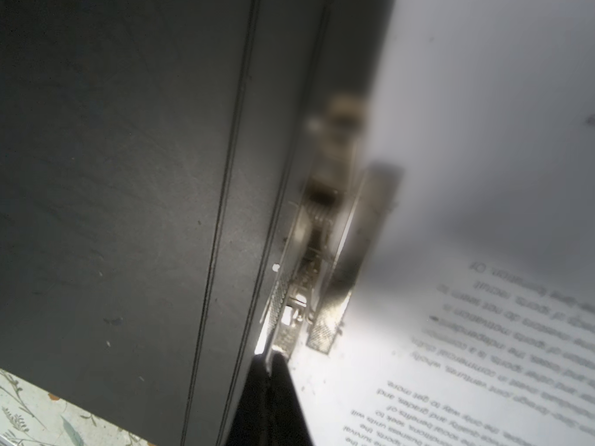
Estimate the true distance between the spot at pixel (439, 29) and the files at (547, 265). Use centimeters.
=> From the spot at pixel (439, 29) to the files at (547, 265) it is 7.1cm.
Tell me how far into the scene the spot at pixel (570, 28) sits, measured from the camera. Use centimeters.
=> The range from the camera to the spot at pixel (570, 28) is 7.2cm.
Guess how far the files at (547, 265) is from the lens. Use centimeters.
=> The files at (547, 265) appears at a camera distance of 9.5cm.
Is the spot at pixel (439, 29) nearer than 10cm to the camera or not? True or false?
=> True.
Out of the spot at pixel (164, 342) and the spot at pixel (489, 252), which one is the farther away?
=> Of the spot at pixel (164, 342) and the spot at pixel (489, 252), the more remote from the camera is the spot at pixel (164, 342).
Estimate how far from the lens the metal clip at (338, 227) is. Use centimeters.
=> Relative to the camera, the metal clip at (338, 227) sits at a depth of 10.1cm.
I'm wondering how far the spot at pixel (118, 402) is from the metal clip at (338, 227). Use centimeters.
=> Between the metal clip at (338, 227) and the spot at pixel (118, 402), the distance is 16.5cm.
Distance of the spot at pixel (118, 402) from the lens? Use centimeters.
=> Along the camera's viewing axis, the spot at pixel (118, 402) is 16.8cm out.
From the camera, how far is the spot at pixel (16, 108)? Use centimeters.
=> From the lens, the spot at pixel (16, 108) is about 10.4cm away.
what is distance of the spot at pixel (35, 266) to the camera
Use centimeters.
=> Measured from the camera, the spot at pixel (35, 266) is 13.7cm away.
